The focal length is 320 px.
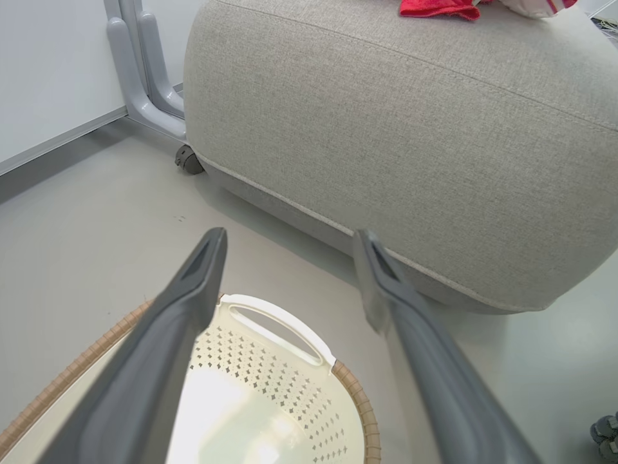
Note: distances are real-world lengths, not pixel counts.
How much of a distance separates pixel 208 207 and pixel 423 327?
53.1 cm

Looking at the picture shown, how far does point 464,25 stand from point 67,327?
574 mm

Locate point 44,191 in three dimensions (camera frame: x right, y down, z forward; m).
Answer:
(-0.474, -0.073, 0.513)

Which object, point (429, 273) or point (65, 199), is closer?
point (429, 273)

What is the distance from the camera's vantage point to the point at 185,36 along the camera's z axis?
0.647 meters

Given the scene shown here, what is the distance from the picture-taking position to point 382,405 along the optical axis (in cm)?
39.7

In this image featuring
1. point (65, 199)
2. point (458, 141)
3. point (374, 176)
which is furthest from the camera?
point (65, 199)

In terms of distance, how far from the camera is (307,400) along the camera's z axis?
32.3 centimetres

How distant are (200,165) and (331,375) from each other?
475 mm

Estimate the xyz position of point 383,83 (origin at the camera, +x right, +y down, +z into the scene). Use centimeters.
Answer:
(7.1, -14.3, 30.5)

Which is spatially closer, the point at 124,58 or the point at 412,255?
the point at 412,255

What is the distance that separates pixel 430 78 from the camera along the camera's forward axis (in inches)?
11.60

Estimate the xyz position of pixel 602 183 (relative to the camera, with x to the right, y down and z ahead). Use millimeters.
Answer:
(252, -42, 281)

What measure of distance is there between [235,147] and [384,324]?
38.4 cm

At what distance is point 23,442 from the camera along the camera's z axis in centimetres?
19.3

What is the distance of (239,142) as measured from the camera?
41.1cm

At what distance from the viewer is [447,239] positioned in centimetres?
35.7

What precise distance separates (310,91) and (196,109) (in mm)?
181

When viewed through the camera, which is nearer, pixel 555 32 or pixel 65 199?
pixel 555 32

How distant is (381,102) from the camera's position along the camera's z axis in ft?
1.017

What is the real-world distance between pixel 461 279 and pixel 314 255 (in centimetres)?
22.5

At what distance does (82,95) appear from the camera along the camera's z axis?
50.8cm

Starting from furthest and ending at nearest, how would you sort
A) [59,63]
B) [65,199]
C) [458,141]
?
[65,199], [59,63], [458,141]
